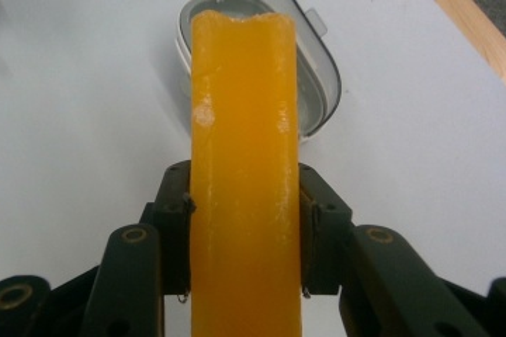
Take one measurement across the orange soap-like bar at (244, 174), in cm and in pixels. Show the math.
Real size: about 2.9 cm
Opposite edges: (191, 174), (297, 174)
Size in pixels = 297 - 191 = 106 px
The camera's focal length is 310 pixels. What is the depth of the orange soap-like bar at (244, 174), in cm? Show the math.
Depth = focal length * real size / size in pixels = 310 * 2.9 / 106 = 8.5 cm
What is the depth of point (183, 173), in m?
0.098
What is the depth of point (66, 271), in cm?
21.4
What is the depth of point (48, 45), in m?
0.253
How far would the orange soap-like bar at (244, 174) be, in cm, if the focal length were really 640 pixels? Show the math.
Depth = focal length * real size / size in pixels = 640 * 2.9 / 106 = 17.5 cm
